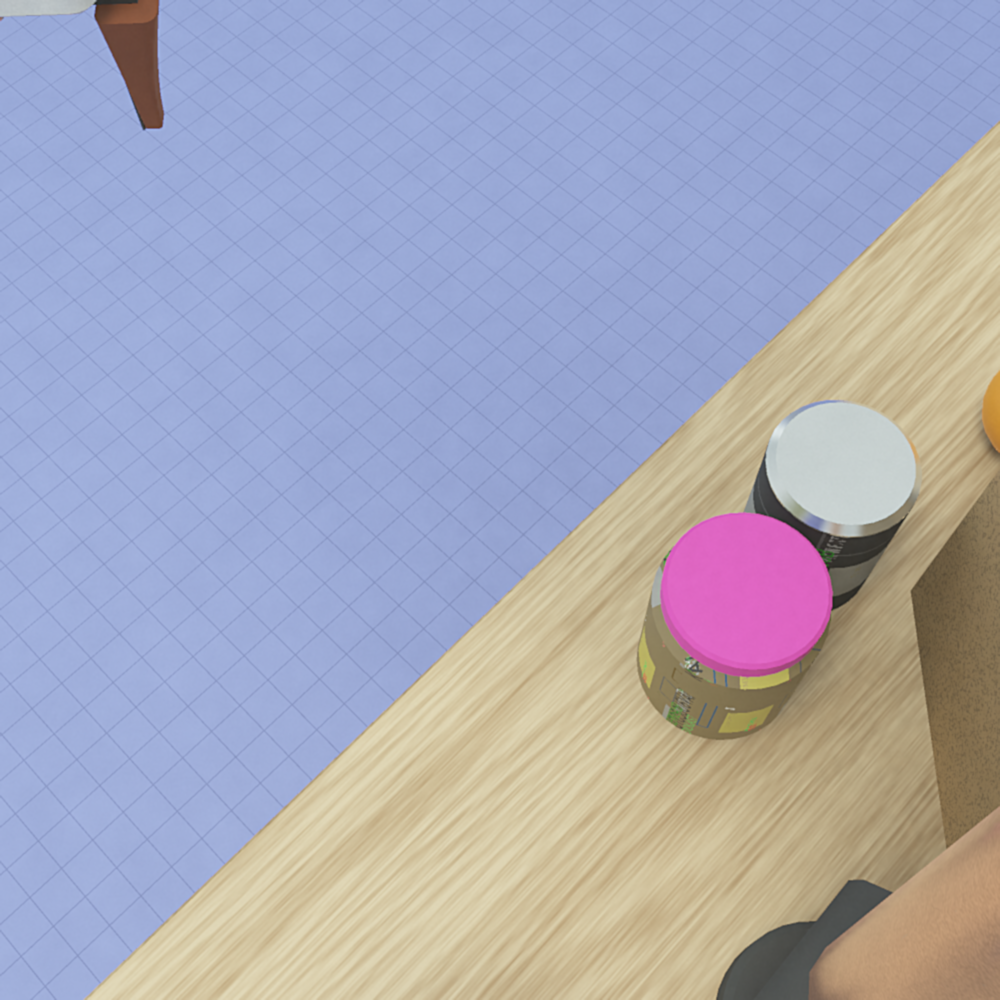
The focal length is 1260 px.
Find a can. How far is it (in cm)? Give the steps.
Location: (839, 485)
Endpoints: (765, 453), (894, 535)
Size in the image = sqrt((894 - 765)^2 + (535 - 453)^2) = 153 px
Physical size: about 7.2 cm
Distance from the camera = focal length * physical size / size in the image = 1260 * 7.2 / 153 = 59.3 cm
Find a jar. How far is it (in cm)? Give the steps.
Location: (733, 625)
Endpoints: (655, 577), (805, 672)
Size in the image = sqrt((805 - 655)^2 + (672 - 577)^2) = 178 px
Physical size: about 8.1 cm
Distance from the camera = focal length * physical size / size in the image = 1260 * 8.1 / 178 = 57.3 cm
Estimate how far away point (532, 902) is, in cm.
61.7
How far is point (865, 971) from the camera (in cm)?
38.2
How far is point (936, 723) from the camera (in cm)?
64.2
